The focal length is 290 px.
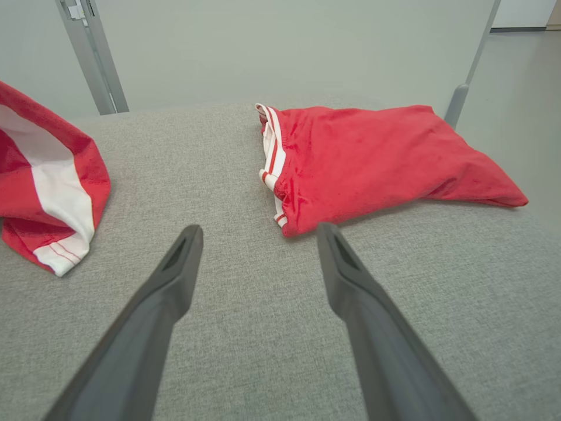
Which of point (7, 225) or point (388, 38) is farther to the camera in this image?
point (388, 38)

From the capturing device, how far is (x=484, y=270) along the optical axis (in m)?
0.213

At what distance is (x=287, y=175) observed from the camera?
9.47 inches

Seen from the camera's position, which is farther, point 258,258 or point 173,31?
point 173,31

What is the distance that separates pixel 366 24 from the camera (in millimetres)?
654

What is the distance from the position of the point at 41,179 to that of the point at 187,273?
19.2 cm

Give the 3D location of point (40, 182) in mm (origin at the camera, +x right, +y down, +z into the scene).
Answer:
(-180, -21, 194)

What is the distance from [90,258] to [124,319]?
157mm

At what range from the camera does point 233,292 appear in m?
0.182

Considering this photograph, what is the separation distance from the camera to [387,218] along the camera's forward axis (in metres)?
0.241

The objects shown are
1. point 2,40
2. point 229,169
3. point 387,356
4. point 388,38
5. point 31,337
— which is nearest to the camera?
point 387,356

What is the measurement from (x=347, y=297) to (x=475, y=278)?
168mm

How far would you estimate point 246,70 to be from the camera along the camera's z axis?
64.0cm

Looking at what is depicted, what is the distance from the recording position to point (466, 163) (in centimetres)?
25.9

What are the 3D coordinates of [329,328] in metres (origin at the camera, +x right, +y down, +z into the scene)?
(0.028, 0.070, 0.172)

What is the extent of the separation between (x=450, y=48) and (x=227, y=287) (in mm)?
854

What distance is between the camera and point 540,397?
0.156 metres

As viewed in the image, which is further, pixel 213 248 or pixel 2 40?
pixel 2 40

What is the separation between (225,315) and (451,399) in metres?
0.135

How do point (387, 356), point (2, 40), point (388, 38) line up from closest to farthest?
point (387, 356)
point (2, 40)
point (388, 38)

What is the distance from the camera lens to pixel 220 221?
22.4cm

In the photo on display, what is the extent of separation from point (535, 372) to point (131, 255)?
255 millimetres

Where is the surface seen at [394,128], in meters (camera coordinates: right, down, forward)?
(0.111, -0.081, 0.295)
